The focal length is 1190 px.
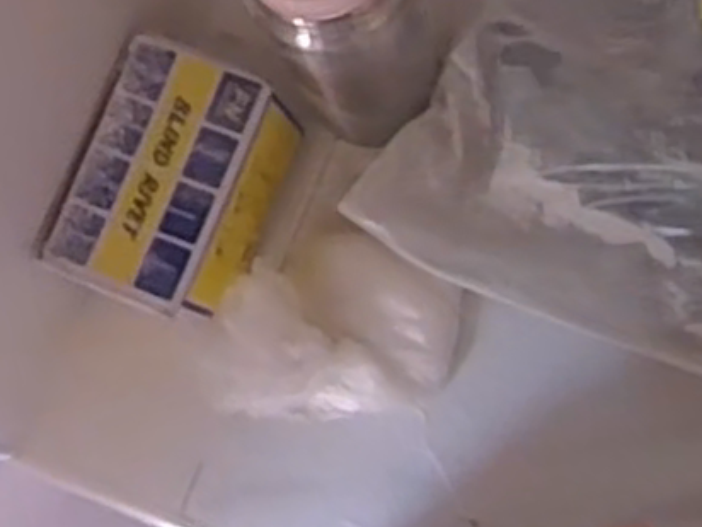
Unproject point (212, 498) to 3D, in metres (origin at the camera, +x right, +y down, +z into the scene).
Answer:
(-0.082, 0.140, 0.709)

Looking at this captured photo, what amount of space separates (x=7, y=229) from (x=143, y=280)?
7.6 cm

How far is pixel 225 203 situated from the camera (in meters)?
0.642

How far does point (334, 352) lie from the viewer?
66.8 cm

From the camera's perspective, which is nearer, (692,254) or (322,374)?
(692,254)

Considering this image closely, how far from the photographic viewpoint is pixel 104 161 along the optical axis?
655 mm

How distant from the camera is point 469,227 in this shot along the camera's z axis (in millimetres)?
642

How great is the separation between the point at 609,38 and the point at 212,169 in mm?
234

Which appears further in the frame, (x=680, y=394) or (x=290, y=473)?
(x=290, y=473)

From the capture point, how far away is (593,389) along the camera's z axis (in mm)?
646

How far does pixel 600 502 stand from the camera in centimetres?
65.5

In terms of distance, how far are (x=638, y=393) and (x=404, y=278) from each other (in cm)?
14.5

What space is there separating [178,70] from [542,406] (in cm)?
27.3

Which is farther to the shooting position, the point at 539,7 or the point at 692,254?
the point at 539,7

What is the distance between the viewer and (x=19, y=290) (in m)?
0.660

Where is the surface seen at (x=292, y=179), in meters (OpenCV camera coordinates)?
(-0.035, -0.051, 0.729)

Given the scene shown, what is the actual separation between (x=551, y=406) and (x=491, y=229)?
4.24 inches

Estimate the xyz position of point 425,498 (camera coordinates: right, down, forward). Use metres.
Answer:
(0.044, 0.139, 0.694)

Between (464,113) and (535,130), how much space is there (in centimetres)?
4.3

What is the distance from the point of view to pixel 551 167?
0.637 meters

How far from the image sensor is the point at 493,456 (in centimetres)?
67.9
